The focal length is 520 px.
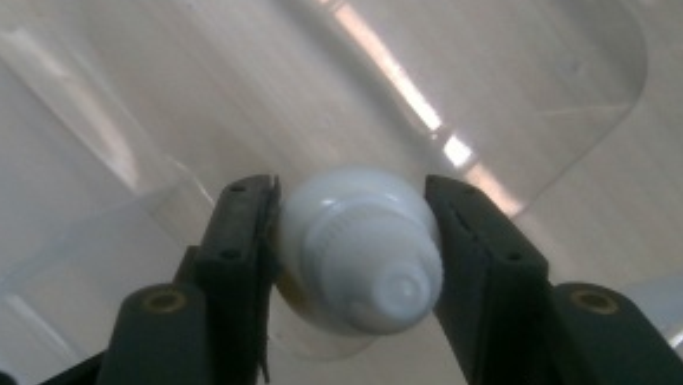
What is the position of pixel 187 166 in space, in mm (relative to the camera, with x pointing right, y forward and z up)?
(-56, 184, 10)

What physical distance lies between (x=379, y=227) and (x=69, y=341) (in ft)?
0.535

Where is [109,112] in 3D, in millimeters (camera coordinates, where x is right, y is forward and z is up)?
(-84, 179, 29)

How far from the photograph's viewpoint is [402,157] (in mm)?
192

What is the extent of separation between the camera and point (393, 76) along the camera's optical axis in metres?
0.188

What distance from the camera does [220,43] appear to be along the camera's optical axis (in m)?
0.179

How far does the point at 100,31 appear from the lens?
0.174m

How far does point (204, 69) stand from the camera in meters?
0.180

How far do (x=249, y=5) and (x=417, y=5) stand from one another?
60 millimetres

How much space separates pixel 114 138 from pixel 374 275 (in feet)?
0.461

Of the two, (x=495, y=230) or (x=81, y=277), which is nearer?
(x=495, y=230)

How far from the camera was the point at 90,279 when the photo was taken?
0.186 meters

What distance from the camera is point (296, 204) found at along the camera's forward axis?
0.091 metres

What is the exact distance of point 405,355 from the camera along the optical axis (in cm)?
20.3

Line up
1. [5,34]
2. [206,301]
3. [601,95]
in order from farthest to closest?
[601,95] → [5,34] → [206,301]

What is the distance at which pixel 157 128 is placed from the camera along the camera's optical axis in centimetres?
18.1

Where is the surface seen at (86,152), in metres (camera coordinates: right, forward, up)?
(-0.093, 0.180, 0.015)

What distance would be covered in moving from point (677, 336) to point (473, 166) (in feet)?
0.353

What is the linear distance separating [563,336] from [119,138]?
6.35 inches

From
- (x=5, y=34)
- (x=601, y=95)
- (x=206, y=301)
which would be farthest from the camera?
(x=601, y=95)

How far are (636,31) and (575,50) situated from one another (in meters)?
0.024

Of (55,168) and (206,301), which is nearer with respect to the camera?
(206,301)
